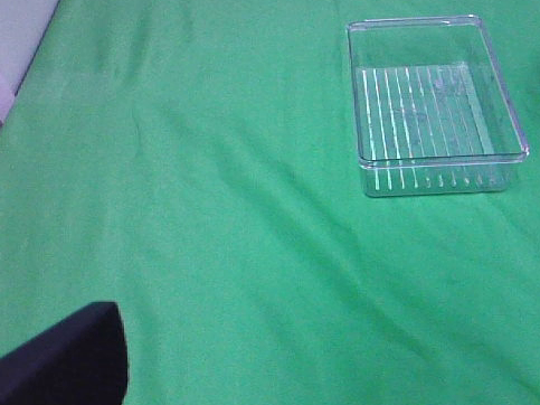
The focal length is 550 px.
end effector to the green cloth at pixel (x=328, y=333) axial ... 22.2 cm.
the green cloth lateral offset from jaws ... 1.0 cm to the left.
